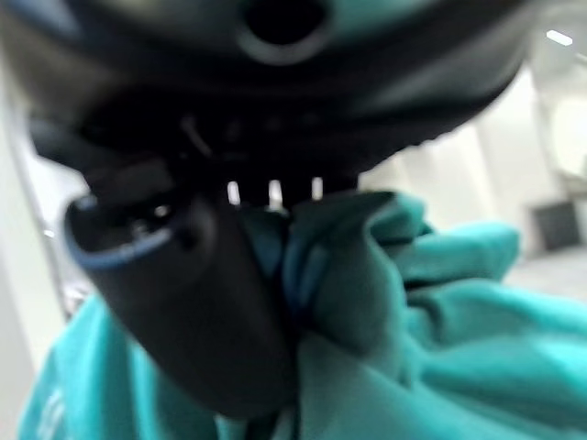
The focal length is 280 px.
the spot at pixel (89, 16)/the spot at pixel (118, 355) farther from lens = spot at pixel (118, 355)
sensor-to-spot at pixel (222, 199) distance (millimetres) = 62
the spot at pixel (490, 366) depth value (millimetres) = 71
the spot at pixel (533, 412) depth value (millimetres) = 67
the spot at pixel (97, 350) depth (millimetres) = 81
